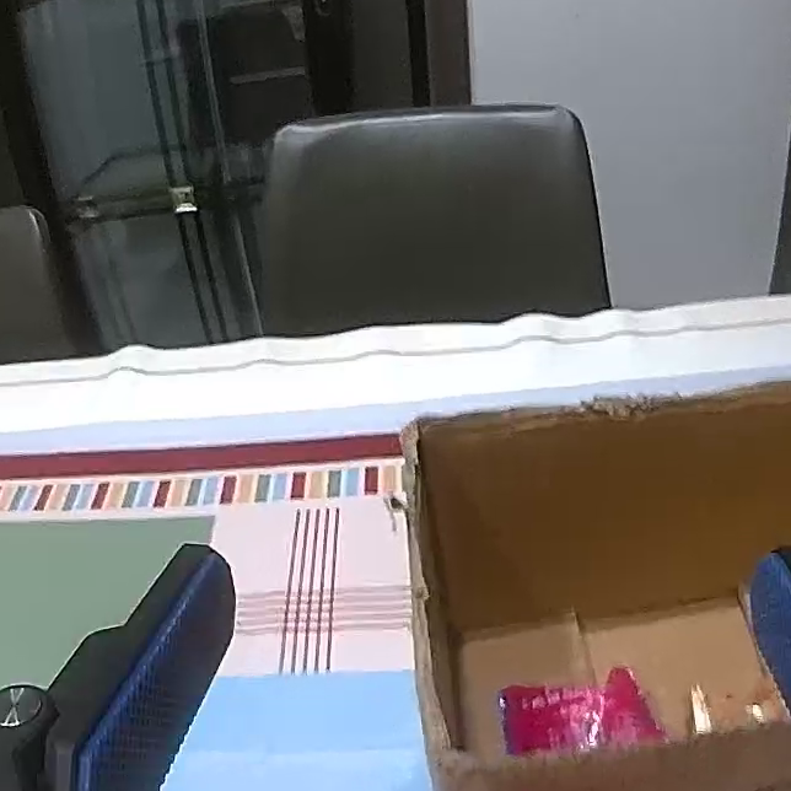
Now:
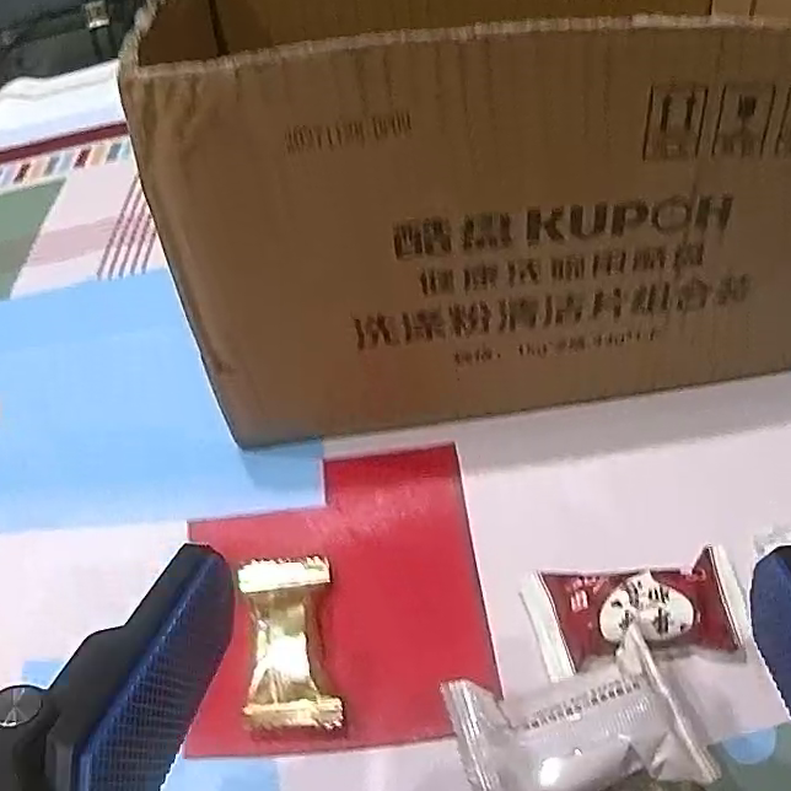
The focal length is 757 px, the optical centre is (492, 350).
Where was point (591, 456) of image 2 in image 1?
out of view
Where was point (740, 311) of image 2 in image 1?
out of view
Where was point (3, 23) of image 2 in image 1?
[86, 191]
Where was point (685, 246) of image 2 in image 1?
out of view
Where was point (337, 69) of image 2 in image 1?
[647, 762]
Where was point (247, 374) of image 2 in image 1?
out of view
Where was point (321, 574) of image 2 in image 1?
out of view
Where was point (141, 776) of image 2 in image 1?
on the gripper
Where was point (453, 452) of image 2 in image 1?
out of view
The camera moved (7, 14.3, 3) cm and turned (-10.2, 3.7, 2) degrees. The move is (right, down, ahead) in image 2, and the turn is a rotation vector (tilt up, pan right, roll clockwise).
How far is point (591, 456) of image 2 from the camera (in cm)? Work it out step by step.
Same point in image 1: out of view, so can't triangulate
Estimated depth ≈ 26.3 cm
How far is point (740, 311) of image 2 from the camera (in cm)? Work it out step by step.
Same point in image 1: out of view, so can't triangulate
Estimated depth ≈ 25.7 cm
